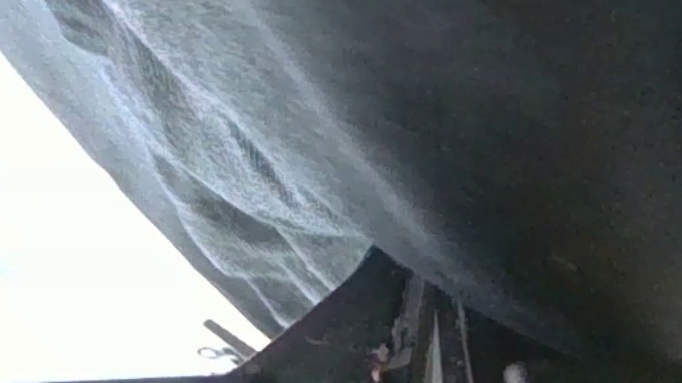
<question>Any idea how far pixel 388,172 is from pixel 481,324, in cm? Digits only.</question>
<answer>2.2</answer>
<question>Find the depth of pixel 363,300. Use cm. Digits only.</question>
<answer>9.4</answer>
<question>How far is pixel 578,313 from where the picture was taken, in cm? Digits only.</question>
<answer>10.1</answer>
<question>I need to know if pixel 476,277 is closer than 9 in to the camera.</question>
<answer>yes</answer>
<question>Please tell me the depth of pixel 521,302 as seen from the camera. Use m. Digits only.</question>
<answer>0.091</answer>
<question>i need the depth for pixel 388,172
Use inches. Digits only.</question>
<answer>4.0</answer>
